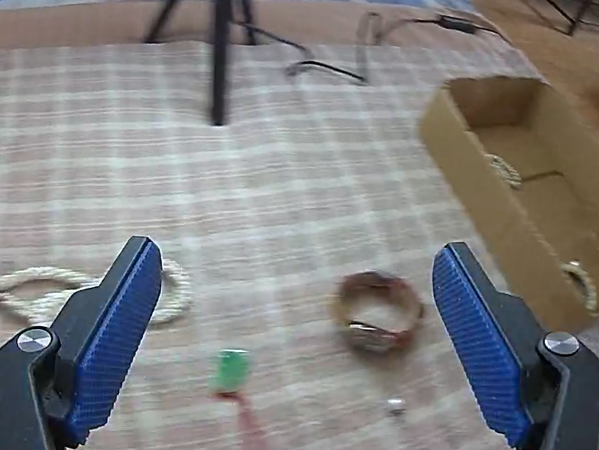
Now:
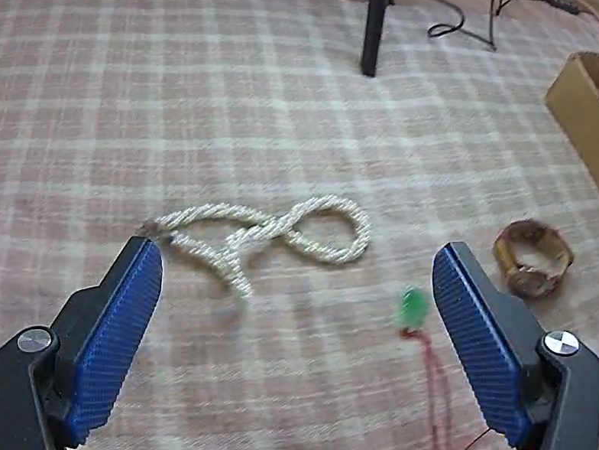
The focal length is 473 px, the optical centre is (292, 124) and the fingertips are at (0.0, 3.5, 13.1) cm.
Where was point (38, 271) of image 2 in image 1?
out of view
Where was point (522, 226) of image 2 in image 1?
[364, 278]
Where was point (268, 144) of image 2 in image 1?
[100, 204]
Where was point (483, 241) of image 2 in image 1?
[319, 296]
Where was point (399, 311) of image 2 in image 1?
[215, 372]
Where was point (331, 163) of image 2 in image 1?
[160, 221]
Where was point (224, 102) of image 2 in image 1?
[63, 163]
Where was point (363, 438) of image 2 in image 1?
out of view
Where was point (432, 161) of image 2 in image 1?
[270, 212]
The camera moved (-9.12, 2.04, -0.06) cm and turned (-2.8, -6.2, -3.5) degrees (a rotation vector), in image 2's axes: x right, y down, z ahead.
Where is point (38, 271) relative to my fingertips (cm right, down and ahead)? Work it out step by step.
Match in image 1: out of view, so can't triangulate
Depth: about 23.6 cm
Right of the camera: about -14.7 cm
Down from the camera: about 8.5 cm
Offset = (right, down, depth) - fingertips = (-14.7, 8.5, 23.6) - (0.0, 3.5, 13.1) = (-14.7, 5.0, 10.5) cm
Between the fingers? no
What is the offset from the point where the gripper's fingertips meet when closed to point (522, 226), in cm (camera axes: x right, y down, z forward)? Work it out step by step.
Match in image 1: (364, 278)
Lens distortion: too large to triangulate
Depth: about 31.3 cm
Right of the camera: about 17.0 cm
Down from the camera: about 7.5 cm
Offset = (right, down, depth) - fingertips = (17.0, 7.5, 31.3) - (0.0, 3.5, 13.1) = (17.0, 4.0, 18.2) cm
Between the fingers? no
